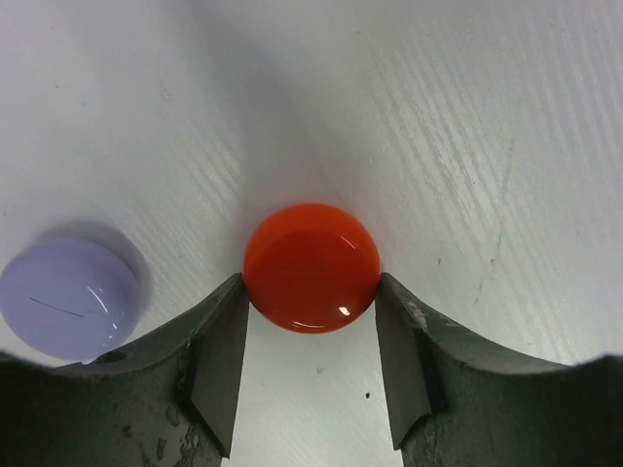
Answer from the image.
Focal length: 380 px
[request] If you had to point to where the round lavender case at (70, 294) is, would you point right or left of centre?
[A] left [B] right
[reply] A
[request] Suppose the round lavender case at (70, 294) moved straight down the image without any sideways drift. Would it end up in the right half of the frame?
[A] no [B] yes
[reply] A
